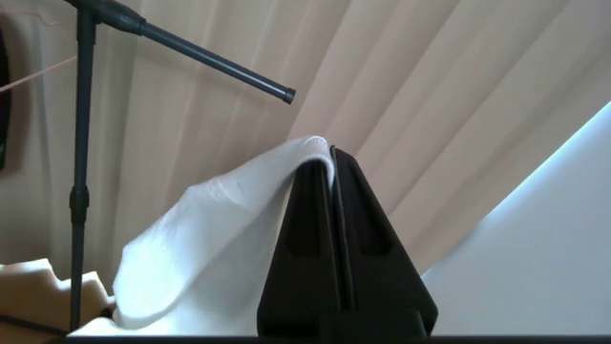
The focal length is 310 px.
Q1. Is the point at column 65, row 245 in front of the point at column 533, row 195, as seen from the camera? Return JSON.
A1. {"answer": false}

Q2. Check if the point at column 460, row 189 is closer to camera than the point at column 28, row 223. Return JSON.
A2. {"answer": true}

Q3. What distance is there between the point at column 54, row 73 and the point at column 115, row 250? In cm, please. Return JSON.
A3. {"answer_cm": 64.1}

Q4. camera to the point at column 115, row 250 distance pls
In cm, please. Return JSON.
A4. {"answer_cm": 109.3}

